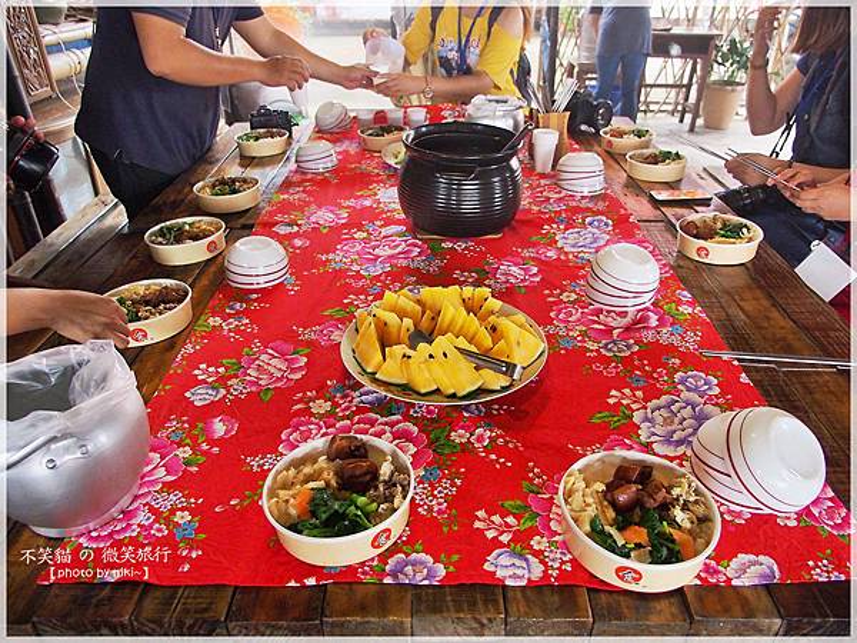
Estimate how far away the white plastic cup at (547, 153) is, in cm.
207.8
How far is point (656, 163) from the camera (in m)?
2.014
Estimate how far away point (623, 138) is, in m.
2.295
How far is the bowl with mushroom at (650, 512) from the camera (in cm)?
77.2
